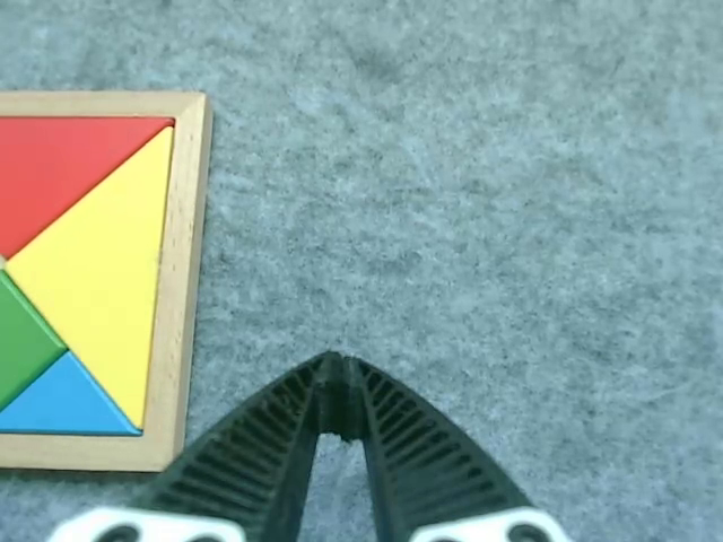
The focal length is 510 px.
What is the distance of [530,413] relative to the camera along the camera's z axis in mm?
152

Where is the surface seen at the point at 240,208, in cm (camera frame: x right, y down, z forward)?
(-4.4, -2.1, 16.8)

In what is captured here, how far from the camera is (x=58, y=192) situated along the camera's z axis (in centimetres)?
16.0

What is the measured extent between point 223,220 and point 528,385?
0.358 ft

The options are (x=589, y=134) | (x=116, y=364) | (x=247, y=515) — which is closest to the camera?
(x=247, y=515)

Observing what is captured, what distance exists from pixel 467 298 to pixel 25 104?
0.518ft

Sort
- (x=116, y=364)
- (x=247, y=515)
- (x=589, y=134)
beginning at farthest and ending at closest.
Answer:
(x=589, y=134)
(x=116, y=364)
(x=247, y=515)

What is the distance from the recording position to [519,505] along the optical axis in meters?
0.080

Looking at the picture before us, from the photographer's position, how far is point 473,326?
0.516ft

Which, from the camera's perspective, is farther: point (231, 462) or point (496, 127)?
point (496, 127)

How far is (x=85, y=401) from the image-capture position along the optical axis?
0.147 m

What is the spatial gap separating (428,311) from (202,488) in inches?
3.60

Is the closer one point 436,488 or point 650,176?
point 436,488

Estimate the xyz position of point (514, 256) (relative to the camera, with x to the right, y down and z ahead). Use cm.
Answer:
(4.5, -0.5, 16.1)

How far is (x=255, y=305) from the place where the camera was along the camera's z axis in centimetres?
16.1

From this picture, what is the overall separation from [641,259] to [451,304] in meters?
0.061

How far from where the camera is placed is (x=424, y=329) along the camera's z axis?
0.157 m

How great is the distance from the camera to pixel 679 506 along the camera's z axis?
0.146 meters

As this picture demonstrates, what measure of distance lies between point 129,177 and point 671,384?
0.177 meters

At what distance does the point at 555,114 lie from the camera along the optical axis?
171 millimetres

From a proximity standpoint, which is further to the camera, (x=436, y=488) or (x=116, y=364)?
(x=116, y=364)

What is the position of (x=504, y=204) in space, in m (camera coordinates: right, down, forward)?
(0.042, -0.022, 0.165)

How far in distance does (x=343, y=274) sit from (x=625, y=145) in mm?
102
